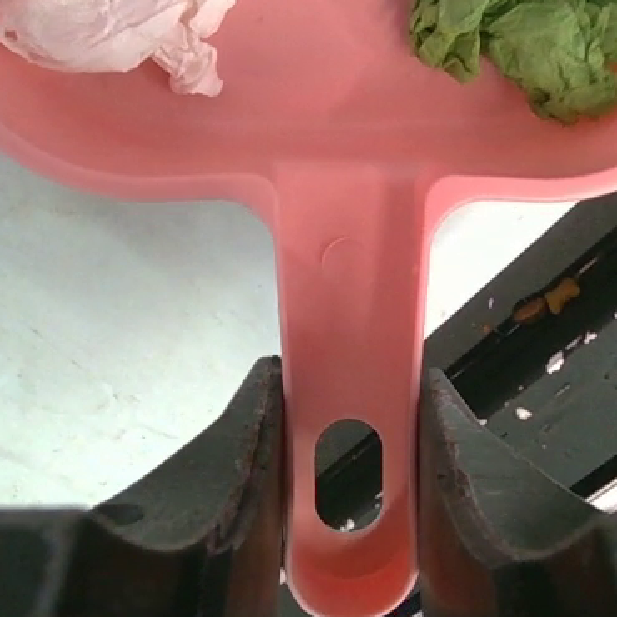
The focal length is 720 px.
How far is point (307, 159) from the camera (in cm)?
12.1
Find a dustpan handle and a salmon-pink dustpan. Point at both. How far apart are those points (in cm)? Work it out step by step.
Dustpan handle: at (349, 212), depth ≈ 12.0 cm
Salmon-pink dustpan: at (344, 140), depth ≈ 13.1 cm
Gap in the image plane ≈ 1.4 cm
Depth gap = 13.1 − 12.0 = 1.1 cm
Straight-line distance = √(gap in the image plane² + depth gap²) = √(1.4² + 1.1²) = 1.8 cm
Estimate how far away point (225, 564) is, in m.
0.065
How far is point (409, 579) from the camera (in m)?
0.131
